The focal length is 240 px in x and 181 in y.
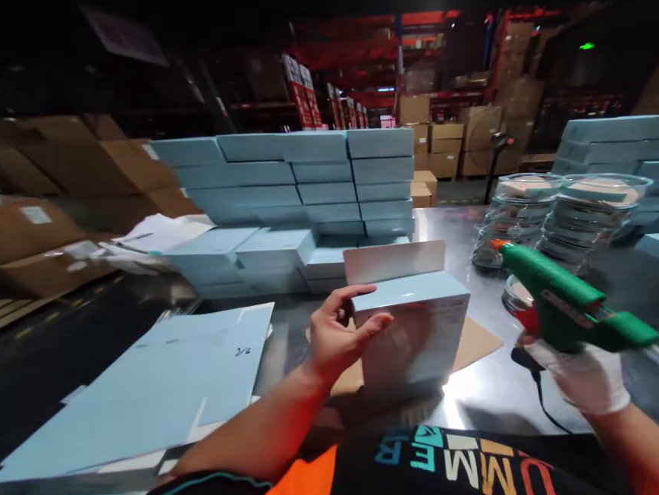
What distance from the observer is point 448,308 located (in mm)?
250

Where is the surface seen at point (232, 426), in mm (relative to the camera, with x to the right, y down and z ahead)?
(-109, 272, 295)

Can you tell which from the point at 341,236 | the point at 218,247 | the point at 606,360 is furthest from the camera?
the point at 341,236

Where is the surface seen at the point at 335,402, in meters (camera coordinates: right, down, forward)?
(0.007, 0.321, 0.368)

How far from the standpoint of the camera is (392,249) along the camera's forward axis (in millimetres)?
290

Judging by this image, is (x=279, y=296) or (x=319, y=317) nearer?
(x=319, y=317)

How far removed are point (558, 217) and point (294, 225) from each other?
0.70 meters

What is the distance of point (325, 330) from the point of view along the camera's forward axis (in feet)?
0.87

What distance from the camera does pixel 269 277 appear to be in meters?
0.64

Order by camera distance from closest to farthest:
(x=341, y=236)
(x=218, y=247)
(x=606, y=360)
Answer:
1. (x=606, y=360)
2. (x=218, y=247)
3. (x=341, y=236)

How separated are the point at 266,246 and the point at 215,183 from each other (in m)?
0.28

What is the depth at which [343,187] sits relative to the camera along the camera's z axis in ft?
2.06

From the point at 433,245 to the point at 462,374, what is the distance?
1.052 feet

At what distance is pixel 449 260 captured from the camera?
914 millimetres

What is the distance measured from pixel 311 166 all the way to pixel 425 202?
1345 millimetres

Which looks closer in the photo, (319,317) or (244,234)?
(319,317)

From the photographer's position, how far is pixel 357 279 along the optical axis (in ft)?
0.98

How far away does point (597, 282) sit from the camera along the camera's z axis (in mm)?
524

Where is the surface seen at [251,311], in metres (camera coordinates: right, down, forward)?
(-0.166, 0.187, 0.581)

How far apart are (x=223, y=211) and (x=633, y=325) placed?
33.83 inches

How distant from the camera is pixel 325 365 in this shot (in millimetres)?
256

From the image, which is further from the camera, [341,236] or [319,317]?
[341,236]

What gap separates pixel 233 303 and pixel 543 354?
2.338ft
